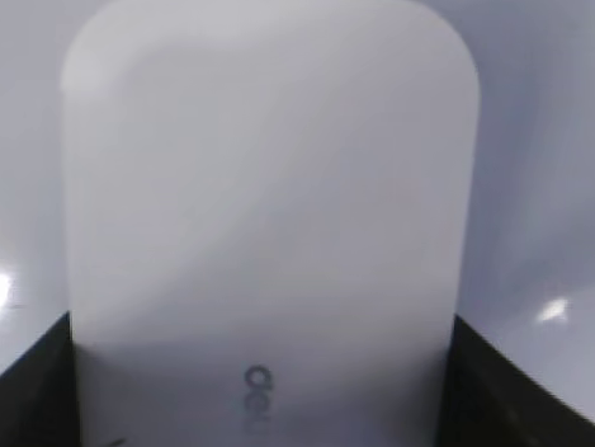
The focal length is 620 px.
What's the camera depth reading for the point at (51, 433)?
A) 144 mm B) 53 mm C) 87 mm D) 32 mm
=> C)
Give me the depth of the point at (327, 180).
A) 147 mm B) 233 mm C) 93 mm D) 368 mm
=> C)
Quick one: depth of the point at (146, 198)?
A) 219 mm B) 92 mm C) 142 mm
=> B)
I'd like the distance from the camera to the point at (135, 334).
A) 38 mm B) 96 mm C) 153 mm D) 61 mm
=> B)
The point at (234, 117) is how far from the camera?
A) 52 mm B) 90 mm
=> B)
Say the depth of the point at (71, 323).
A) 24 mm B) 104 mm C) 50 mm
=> B)
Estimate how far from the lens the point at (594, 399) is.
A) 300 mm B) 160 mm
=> B)
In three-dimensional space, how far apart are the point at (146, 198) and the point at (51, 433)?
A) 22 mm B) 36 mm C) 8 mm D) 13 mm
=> B)
